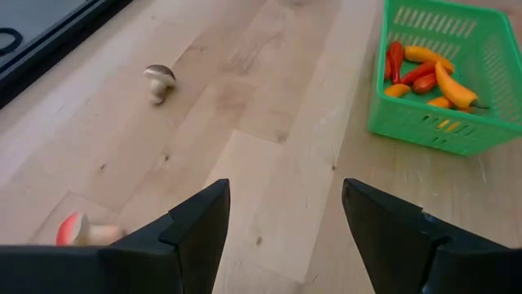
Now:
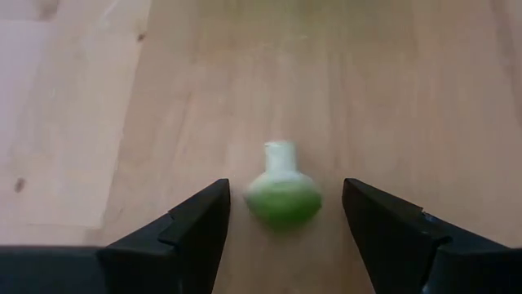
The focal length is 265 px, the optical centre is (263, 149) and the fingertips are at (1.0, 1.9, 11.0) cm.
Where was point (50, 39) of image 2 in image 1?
[281, 156]
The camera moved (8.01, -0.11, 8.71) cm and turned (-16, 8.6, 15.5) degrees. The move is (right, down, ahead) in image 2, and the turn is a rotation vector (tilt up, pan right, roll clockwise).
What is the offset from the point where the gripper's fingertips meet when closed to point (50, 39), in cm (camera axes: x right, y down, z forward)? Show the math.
In image 1: (281, 156)
Lens distortion: small
Without the rotation = (281, 156) rotated by (16, -8.6, -15.5) degrees = (232, 81)
Shift in x = 232 − 50 = 182 px
Pixels from centre = 232 − 263 = -31 px
Depth = (focal length × move right − pixels from centre × move ahead) ÷ shift = (265 × 8.01 − (-31) × 8.71) ÷ 182 = (2122.65 − (-270.01)) ÷ 182 = 2392.66 ÷ 182 = 13.1 cm
Right of the camera = (x − centre x) × depth ÷ focal length = (50 − 263) × 13.1 ÷ 265 = -10.5 cm
Down from the camera = (y − centre y) × depth ÷ focal length = (39 − 149) × 13.1 ÷ 265 = -5.4 cm
Offset = (right, down, depth) − fingertips = (-10.5, -5.4, 13.1) − (1.0, 1.9, 11.0) = (-11.5, -7.3, 2.1) cm
Between the fingers? no
